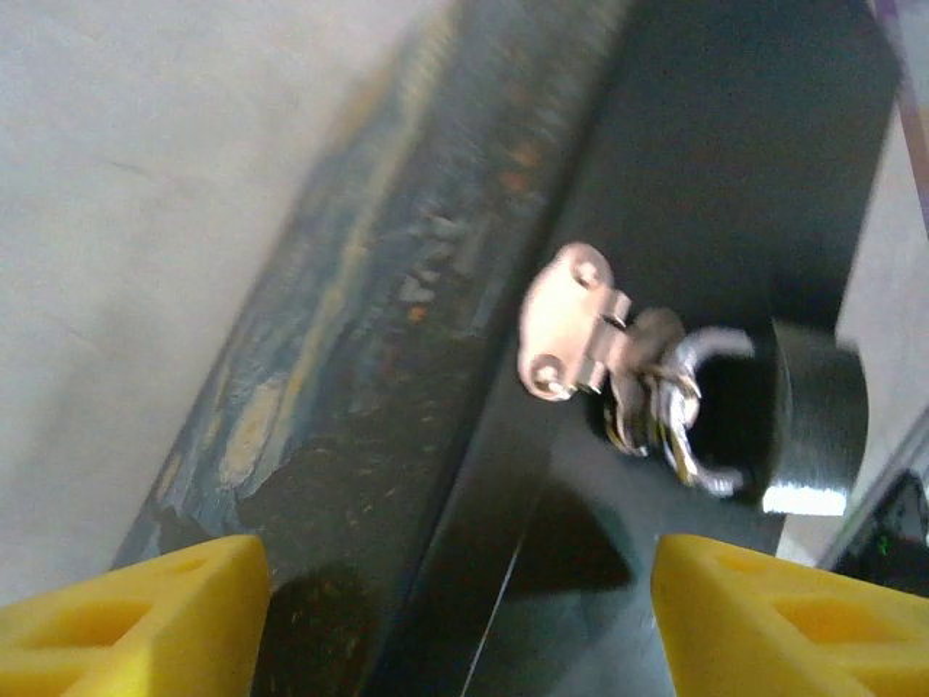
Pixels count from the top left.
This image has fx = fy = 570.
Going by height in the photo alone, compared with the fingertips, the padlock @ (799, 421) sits higher.
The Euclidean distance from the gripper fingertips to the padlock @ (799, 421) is 0.063 metres.
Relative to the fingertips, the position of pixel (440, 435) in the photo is higher.
